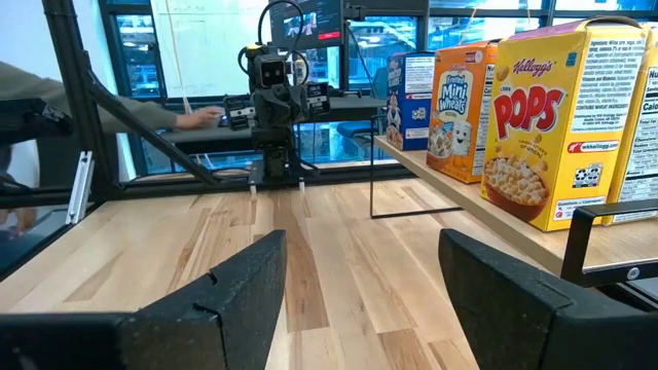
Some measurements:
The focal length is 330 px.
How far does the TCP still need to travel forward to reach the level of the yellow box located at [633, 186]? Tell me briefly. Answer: 8.9 centimeters along the approach axis.
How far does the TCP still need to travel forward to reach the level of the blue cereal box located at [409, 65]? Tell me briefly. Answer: 33.1 centimeters along the approach axis.
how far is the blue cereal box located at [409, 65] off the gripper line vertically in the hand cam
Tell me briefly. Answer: Just 5.1 centimeters up.
